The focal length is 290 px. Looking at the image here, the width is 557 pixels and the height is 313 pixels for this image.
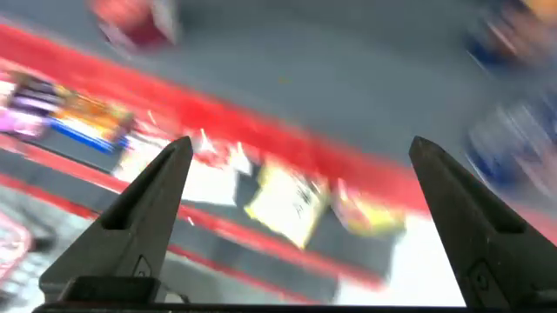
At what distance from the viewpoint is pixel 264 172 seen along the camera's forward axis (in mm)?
671

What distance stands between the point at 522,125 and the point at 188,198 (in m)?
0.573

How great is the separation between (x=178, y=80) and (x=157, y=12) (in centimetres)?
5.7

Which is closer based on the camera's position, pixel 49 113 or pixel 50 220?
pixel 49 113

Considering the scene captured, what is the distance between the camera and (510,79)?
0.309 m

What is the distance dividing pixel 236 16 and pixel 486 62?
0.275 m

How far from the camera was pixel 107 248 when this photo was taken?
0.071 meters

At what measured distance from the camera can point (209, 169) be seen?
0.635 meters

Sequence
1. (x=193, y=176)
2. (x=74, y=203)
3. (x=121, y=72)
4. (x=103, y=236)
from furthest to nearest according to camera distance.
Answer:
(x=74, y=203) > (x=193, y=176) > (x=121, y=72) > (x=103, y=236)

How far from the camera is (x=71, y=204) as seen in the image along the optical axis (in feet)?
3.253

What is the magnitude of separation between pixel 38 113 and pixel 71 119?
0.304 feet

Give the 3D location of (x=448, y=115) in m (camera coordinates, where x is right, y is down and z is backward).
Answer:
(0.161, -0.042, -0.272)

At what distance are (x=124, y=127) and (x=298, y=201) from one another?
17.41 inches

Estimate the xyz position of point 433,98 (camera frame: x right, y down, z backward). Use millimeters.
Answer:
(152, -60, -282)

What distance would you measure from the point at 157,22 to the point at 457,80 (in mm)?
299

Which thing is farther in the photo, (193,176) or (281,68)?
(193,176)

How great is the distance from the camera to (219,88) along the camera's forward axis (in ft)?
0.836

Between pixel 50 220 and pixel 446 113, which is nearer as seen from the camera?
pixel 446 113

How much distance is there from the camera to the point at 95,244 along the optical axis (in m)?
0.072

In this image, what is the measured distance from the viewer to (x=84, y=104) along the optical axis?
0.669 m

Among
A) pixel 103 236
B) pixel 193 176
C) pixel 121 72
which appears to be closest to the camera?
pixel 103 236

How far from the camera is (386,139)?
9.81 inches

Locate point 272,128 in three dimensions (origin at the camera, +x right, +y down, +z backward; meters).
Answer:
(-0.006, -0.026, -0.242)
